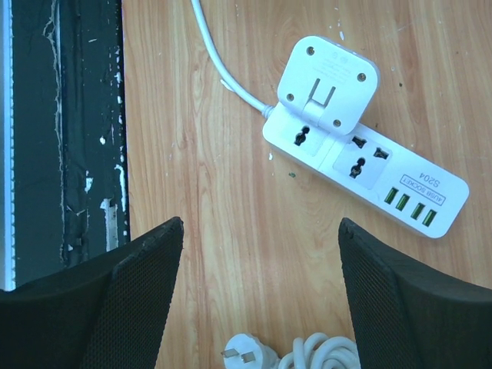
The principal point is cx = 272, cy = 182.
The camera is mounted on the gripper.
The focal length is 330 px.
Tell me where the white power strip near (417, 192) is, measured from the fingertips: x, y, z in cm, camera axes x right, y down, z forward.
(11.3, -1.2, 9.4)

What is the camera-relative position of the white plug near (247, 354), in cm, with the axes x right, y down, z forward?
(-1.9, 13.1, 25.2)

